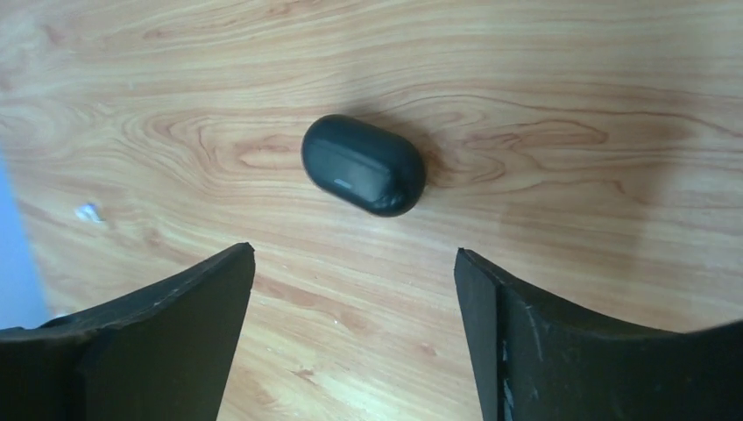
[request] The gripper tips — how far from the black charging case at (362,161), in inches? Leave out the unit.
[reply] 1.7
